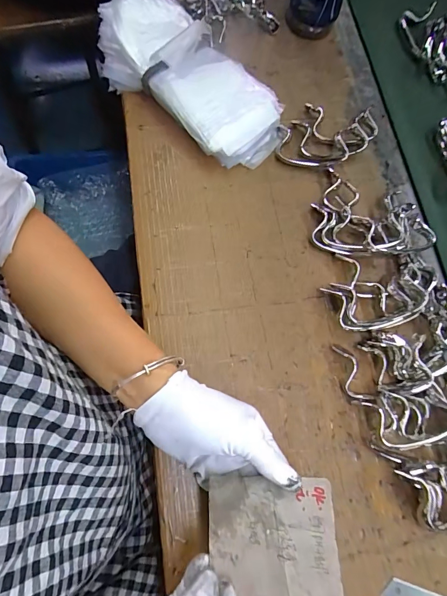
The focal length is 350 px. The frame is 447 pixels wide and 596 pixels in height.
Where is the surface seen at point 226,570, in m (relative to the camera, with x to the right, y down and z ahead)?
(0.002, 0.205, 0.269)

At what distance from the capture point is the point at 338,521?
332 millimetres

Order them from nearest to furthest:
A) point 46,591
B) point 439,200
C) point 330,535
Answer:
point 46,591 → point 330,535 → point 439,200

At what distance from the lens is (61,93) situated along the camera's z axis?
1.28m

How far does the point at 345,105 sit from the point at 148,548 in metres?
0.60

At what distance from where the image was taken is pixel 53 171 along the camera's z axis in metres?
0.90

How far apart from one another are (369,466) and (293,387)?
0.339 feet

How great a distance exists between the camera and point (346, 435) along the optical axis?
35.6 centimetres

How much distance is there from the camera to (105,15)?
0.41m

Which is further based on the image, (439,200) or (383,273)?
(439,200)

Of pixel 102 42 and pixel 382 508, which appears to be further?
pixel 102 42

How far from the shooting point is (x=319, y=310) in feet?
1.28

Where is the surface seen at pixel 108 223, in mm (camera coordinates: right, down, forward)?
(-308, -200, 940)

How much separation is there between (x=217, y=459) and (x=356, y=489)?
5.81 inches

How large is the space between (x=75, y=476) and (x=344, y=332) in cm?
28.5

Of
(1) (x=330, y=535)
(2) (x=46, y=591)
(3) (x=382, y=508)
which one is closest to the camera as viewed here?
(2) (x=46, y=591)

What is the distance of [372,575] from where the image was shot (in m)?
0.32

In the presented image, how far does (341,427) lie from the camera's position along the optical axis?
358mm

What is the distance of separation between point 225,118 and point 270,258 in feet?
0.56

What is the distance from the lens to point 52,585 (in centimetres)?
22.4

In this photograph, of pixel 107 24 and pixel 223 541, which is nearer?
pixel 223 541

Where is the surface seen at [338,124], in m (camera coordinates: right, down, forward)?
(0.155, -0.233, 0.472)

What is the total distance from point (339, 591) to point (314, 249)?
30.8 centimetres
